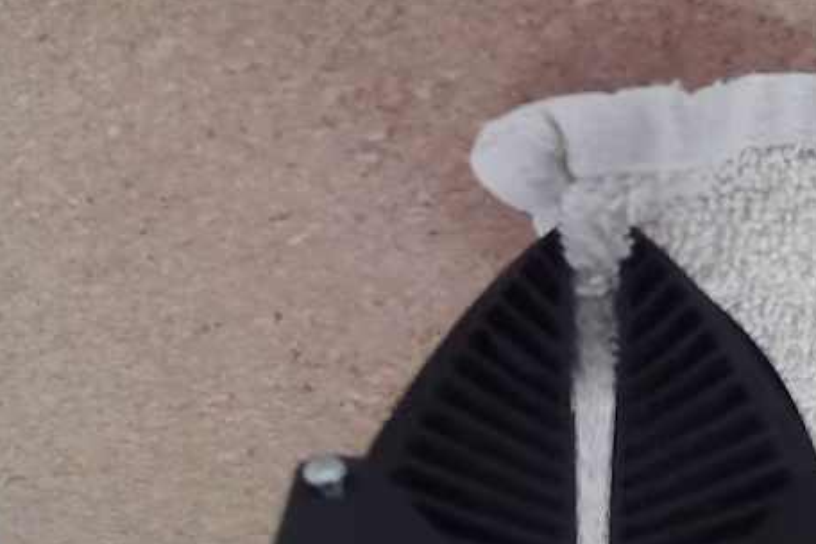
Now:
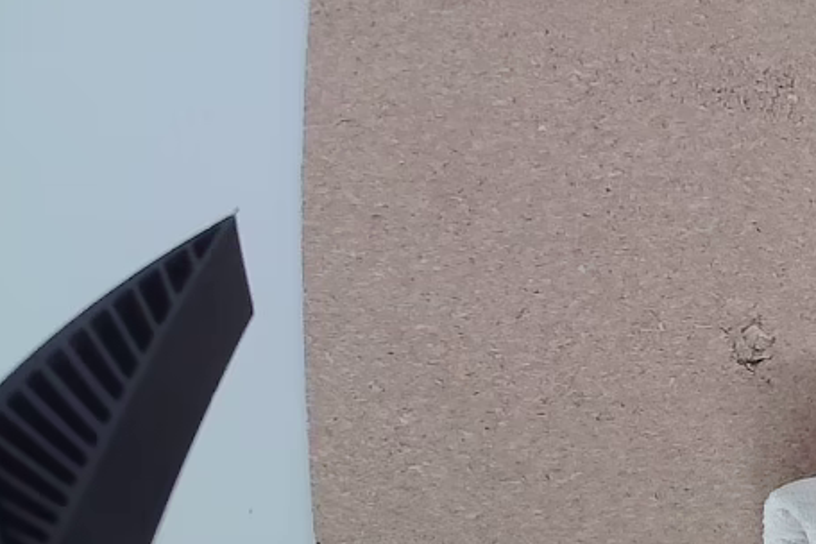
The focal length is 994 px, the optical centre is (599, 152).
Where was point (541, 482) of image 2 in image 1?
out of view
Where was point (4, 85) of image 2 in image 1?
out of view
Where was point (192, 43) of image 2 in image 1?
out of view
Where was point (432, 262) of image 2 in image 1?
out of view
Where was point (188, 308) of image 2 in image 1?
on the gripper
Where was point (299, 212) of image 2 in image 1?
out of view
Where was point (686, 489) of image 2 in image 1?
out of view
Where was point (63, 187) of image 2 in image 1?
out of view
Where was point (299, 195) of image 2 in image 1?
out of view
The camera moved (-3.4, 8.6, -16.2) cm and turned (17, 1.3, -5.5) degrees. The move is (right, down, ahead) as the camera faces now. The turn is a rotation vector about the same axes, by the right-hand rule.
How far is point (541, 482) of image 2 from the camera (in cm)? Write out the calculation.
Match in image 1: out of view, so can't triangulate
Estimated depth ≈ 25.1 cm
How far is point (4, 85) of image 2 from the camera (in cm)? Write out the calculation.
Match in image 1: out of view, so can't triangulate
Estimated depth ≈ 25.7 cm
